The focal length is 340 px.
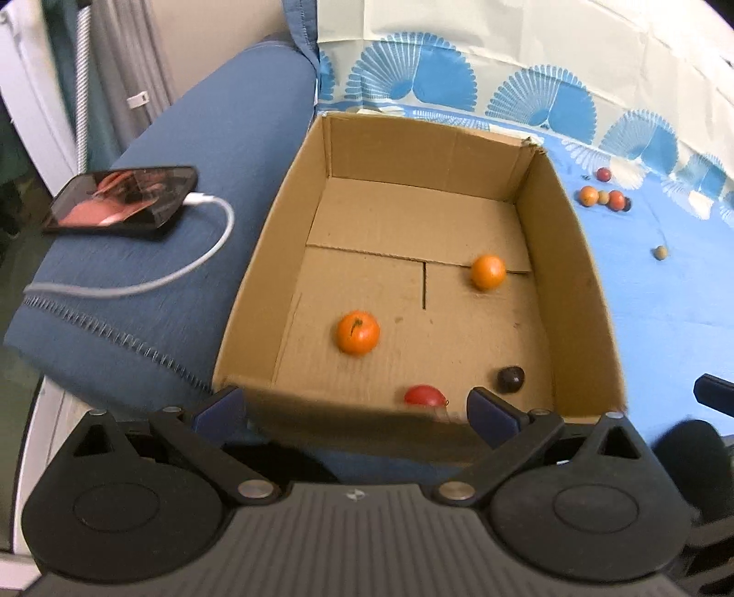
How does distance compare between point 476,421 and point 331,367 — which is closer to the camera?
point 476,421

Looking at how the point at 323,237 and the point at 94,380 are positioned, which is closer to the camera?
the point at 94,380

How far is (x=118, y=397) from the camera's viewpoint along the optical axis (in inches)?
6.89

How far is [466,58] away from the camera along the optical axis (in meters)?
0.52

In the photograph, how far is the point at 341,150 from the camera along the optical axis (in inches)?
16.31

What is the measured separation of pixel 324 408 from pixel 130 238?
0.634 feet

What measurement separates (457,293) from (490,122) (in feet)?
1.54

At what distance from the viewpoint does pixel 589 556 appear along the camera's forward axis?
34mm

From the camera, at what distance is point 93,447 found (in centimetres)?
6.8

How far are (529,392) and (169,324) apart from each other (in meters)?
0.31

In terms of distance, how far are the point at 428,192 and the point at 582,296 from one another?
257 millimetres

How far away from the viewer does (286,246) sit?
31.3 cm

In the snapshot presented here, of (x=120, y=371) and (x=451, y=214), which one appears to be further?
(x=451, y=214)

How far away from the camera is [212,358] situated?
0.24 meters

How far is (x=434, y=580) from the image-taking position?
38 mm

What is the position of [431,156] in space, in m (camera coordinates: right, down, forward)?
(0.095, -0.194, 0.404)

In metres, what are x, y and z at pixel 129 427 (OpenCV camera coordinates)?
(-0.069, 0.036, 0.082)
